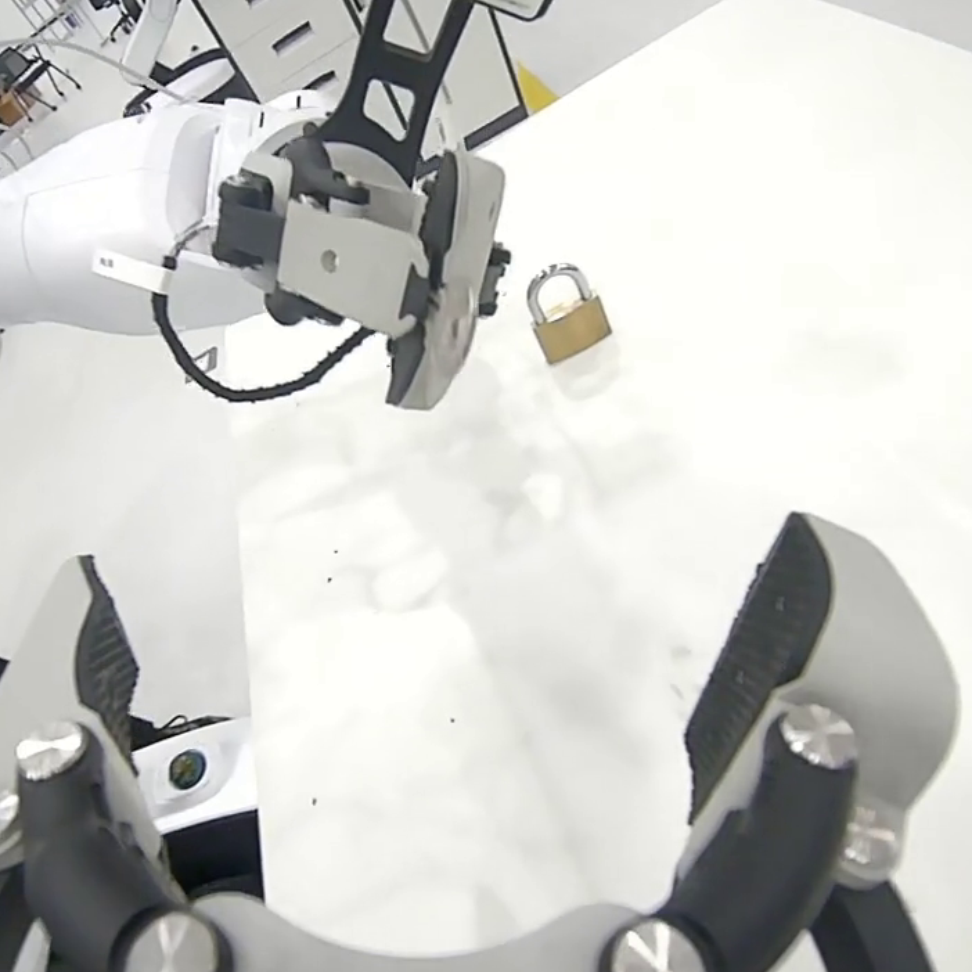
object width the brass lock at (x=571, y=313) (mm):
41
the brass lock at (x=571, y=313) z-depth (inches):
15.9
